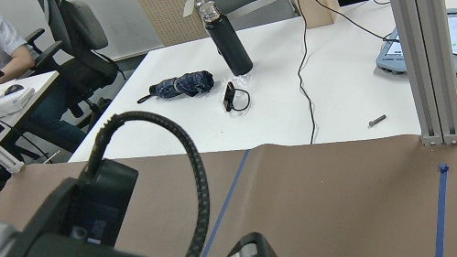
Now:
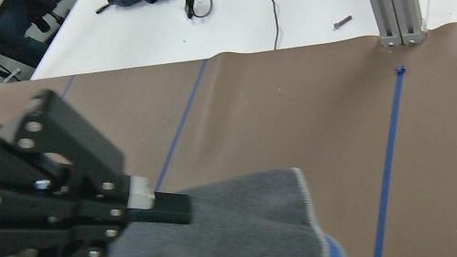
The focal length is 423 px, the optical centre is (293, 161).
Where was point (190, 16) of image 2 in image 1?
[228, 110]
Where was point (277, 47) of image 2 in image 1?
[313, 141]
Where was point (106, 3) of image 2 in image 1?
[148, 94]
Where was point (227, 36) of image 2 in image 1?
[264, 128]
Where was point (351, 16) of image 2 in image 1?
[385, 116]
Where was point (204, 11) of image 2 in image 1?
[242, 105]
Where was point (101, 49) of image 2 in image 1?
[140, 136]
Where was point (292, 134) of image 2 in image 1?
[336, 226]
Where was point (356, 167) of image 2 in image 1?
out of view
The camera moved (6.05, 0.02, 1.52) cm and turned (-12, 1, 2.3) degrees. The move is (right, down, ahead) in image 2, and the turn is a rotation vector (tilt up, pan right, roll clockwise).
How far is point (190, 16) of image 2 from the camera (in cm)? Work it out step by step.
Same point in image 1: (228, 110)
Lens distortion: small
With the camera's turn undone = (228, 110) rotated by (12, -1, -2.3) degrees = (213, 19)
Disparity in x = 213 - 190 = 23 px
Pixels from centre = 213 - 293 = -80 px
Depth = (focal length · move right - pixels from centre · move ahead) / disparity = (423 · 6.05 - (-80) · 1.52) / 23 = (2559.15 - (-121.6)) / 23 = 2680.75 / 23 = 116.6 cm
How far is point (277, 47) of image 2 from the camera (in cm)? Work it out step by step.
Same point in image 1: (313, 141)
Lens distortion: small
With the camera's turn undone = (313, 141) rotated by (12, -1, -2.3) degrees = (303, 49)
Disparity in x = 303 - 277 = 26 px
Pixels from centre = 303 - 293 = 10 px
Depth = (focal length · move right - pixels from centre · move ahead) / disparity = (423 · 6.05 - 10 · 1.52) / 26 = (2559.15 - 15.2) / 26 = 2543.95 / 26 = 97.8 cm
